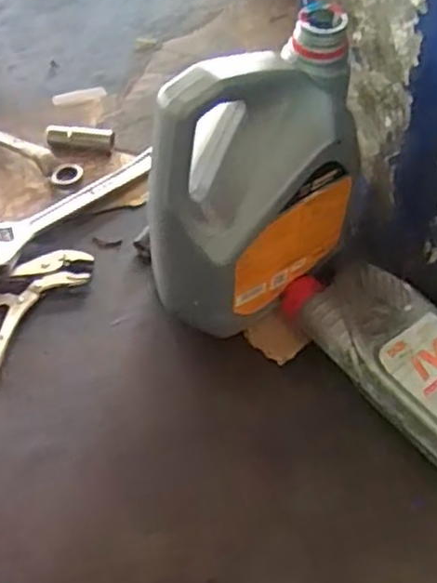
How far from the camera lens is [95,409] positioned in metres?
0.67

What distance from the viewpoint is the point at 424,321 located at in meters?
0.67

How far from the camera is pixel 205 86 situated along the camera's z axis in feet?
1.69

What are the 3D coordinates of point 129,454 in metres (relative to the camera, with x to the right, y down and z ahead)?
(-0.081, 0.149, 0.649)

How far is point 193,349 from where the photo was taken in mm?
712

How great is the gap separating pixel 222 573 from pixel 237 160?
336mm

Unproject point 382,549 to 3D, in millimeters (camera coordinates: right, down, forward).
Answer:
(136, 215, 594)

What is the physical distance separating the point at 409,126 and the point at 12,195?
455mm

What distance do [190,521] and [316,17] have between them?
0.43 metres

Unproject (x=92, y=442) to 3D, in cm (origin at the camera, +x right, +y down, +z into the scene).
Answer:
(-11.6, 13.9, 65.4)

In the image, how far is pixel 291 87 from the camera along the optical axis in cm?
55.7

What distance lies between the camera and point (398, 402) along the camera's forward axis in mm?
632

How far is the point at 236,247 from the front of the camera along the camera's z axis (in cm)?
60.7

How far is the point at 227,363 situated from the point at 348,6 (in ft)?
1.15

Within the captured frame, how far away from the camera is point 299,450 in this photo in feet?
2.13

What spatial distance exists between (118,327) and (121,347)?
26 millimetres

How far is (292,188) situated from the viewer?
598 millimetres

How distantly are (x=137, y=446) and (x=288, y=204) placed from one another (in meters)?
0.26
